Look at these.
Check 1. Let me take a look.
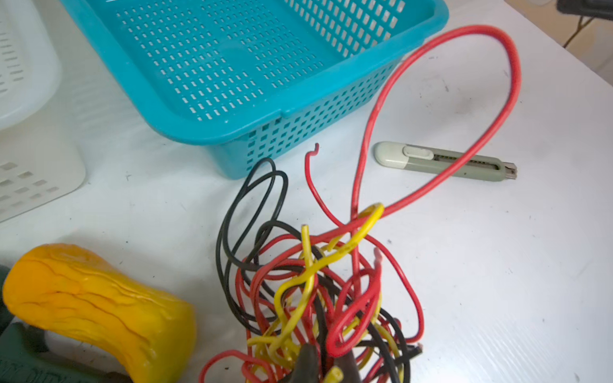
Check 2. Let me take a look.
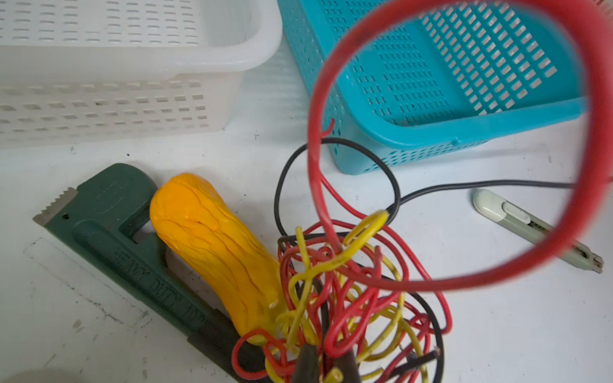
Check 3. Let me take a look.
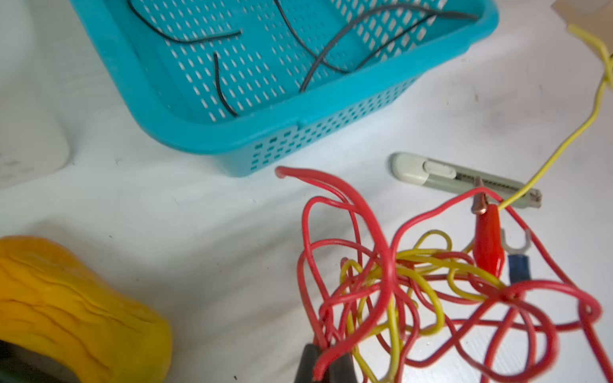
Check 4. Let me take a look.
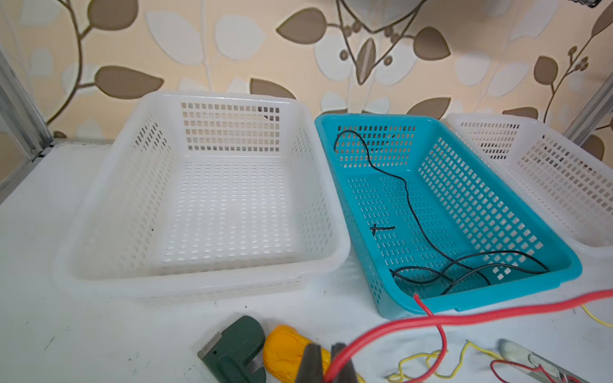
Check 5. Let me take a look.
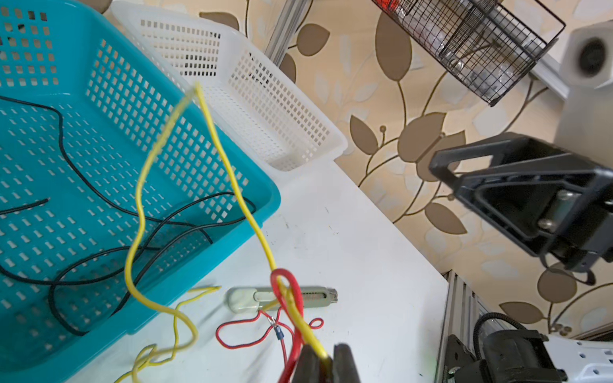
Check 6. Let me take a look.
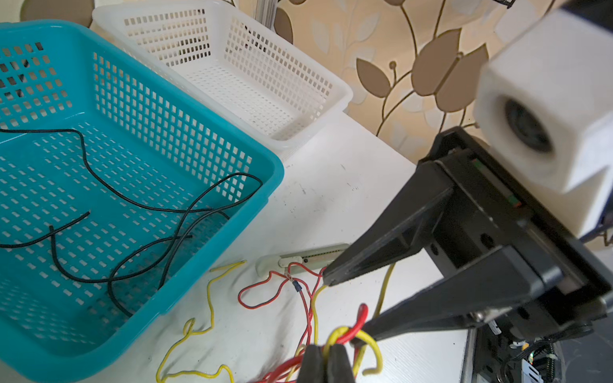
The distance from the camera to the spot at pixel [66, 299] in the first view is 159 millimeters.
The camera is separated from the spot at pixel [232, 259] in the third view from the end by 366 millimeters.
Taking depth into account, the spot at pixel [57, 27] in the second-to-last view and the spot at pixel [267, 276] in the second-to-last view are 377 millimeters apart.
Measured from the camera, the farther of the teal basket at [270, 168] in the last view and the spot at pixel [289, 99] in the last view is the spot at pixel [289, 99] in the last view.
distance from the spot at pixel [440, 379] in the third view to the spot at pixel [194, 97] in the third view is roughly 299 millimeters
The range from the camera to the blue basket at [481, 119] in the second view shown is 170 millimeters.
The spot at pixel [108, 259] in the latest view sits 309 millimeters from the camera.
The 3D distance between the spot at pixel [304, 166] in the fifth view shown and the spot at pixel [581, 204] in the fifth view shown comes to 299 millimeters.
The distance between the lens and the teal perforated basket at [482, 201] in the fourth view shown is 405 millimeters.
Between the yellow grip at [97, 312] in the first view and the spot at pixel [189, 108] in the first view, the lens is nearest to the yellow grip at [97, 312] in the first view.
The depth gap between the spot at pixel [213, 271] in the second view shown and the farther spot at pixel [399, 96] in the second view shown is 145 millimeters.
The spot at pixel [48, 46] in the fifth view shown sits 352 millimeters from the camera.
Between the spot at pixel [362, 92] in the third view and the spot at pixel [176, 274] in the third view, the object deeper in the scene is the spot at pixel [176, 274] in the third view.
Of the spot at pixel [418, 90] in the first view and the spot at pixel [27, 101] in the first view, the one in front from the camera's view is the spot at pixel [27, 101] in the first view.
